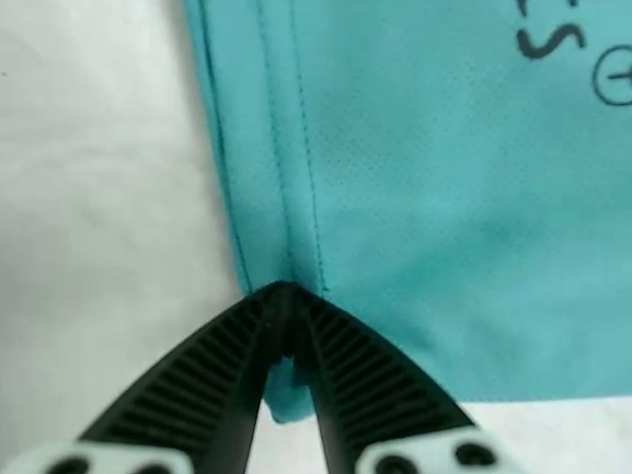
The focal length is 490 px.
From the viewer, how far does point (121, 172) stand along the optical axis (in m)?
0.115

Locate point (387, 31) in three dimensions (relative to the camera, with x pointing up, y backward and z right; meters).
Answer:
(0.046, -0.111, 0.016)

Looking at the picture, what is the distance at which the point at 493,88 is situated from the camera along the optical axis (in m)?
0.117

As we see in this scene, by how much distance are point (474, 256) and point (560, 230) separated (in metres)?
0.022

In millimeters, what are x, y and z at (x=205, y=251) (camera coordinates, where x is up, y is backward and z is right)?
(-3, -121, -27)

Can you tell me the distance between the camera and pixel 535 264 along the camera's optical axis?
127mm

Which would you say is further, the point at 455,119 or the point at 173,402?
the point at 455,119

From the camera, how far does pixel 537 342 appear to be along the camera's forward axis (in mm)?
130

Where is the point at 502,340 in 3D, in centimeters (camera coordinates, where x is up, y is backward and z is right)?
(-2.7, -13.0, 4.9)

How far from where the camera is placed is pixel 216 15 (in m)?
0.106

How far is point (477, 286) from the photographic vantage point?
0.128 m

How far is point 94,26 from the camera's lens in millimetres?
104

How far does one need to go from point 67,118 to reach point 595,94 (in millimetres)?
123

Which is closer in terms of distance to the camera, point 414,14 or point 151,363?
point 414,14

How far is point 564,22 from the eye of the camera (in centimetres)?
11.3

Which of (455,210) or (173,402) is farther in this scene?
(455,210)

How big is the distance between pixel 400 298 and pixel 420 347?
0.015 metres

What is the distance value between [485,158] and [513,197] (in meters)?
0.012

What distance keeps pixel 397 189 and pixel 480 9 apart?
0.146 feet

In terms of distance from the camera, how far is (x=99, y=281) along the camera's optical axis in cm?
12.4

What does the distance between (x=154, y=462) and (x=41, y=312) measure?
72mm
